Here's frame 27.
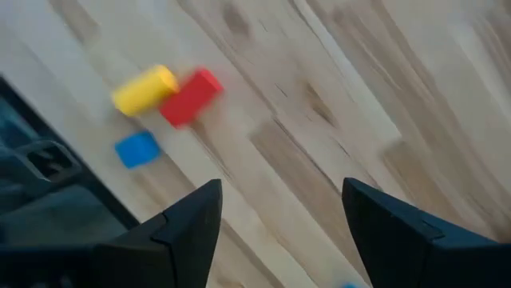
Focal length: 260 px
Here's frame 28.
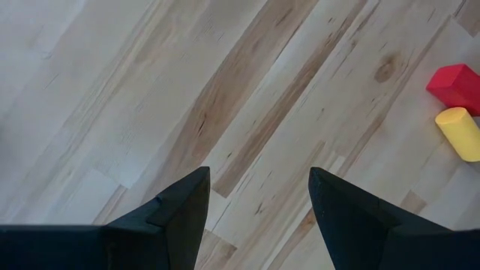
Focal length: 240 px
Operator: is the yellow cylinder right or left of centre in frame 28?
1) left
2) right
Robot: 2
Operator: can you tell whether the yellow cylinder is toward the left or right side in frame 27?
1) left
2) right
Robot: 1
